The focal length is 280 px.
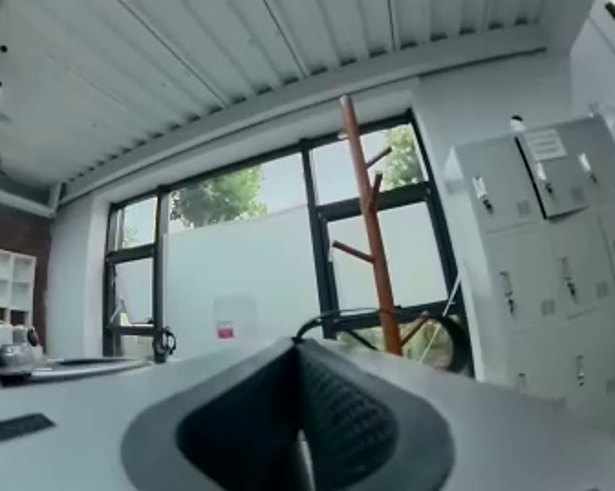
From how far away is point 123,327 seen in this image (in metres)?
2.713

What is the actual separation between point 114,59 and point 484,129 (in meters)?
2.682

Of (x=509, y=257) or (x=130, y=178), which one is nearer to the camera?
(x=509, y=257)

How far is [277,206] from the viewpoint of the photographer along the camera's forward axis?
2.350 m

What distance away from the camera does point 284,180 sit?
2.364m

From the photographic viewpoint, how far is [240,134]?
7.246 ft

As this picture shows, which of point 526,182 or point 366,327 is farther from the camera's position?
point 366,327

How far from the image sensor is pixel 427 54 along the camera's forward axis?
1677mm

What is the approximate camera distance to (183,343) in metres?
2.436

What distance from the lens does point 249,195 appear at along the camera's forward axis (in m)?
2.460

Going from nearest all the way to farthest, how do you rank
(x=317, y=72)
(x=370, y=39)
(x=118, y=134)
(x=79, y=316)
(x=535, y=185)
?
(x=535, y=185)
(x=370, y=39)
(x=317, y=72)
(x=118, y=134)
(x=79, y=316)

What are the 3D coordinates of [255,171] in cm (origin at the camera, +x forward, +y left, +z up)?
(247.5, 49.0, 68.6)

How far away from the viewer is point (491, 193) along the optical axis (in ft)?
3.709

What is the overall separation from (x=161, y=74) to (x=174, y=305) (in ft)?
6.727

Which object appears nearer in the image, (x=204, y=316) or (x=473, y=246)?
(x=473, y=246)

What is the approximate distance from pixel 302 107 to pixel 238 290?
161.9cm

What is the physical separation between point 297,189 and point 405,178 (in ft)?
2.945

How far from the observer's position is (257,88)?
6.637 ft

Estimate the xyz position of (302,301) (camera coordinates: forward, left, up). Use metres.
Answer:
(2.125, 0.034, -0.430)

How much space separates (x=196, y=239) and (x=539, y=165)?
2.652m

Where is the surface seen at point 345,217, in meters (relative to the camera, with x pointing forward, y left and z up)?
(2.109, -0.291, 0.216)

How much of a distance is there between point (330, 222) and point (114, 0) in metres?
2.126

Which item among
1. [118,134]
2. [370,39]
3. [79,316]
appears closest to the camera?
[370,39]
